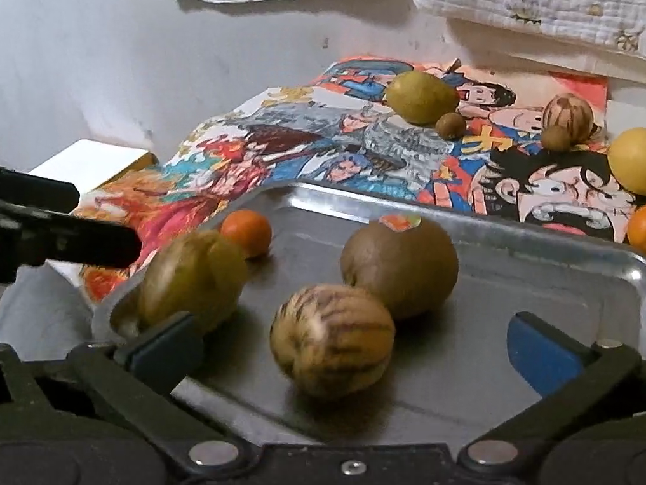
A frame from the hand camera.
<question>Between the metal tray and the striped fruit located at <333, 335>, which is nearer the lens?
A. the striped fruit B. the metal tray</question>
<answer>A.</answer>
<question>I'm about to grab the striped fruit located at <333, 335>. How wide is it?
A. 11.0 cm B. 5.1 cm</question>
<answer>B.</answer>
